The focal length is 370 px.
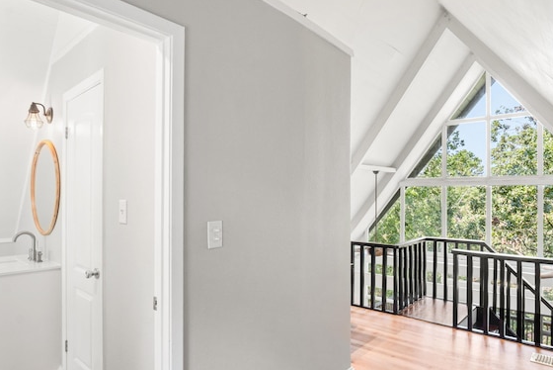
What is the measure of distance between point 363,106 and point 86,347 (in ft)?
12.4

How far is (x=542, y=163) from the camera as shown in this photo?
564cm

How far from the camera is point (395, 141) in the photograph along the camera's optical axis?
19.5ft

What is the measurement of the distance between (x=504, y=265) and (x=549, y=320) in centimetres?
261

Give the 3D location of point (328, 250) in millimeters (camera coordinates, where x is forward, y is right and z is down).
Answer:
(2455, 347, 439)

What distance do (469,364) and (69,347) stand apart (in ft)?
10.1

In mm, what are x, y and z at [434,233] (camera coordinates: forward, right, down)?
(6654, 2897, 894)

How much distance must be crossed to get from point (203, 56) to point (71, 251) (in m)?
1.78

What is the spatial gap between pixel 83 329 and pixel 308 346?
1.46m

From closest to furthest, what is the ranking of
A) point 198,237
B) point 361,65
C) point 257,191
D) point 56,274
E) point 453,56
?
point 198,237
point 257,191
point 56,274
point 361,65
point 453,56

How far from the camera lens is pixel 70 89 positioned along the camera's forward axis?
261 centimetres

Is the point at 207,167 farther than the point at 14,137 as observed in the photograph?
No

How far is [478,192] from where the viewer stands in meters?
6.27

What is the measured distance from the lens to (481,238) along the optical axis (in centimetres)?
623

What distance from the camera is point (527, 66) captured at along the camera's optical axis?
10.8 feet

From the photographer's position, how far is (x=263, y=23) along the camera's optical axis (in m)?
1.95

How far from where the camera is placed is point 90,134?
2.36m

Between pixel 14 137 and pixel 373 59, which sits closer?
pixel 14 137

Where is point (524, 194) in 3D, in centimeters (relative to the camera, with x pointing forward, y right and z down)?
(583, 400, 15)

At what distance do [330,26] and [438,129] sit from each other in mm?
4109

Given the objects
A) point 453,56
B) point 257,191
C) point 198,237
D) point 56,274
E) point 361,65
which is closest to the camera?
point 198,237

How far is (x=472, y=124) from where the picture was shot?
6.38 meters

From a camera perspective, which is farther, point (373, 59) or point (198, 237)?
point (373, 59)
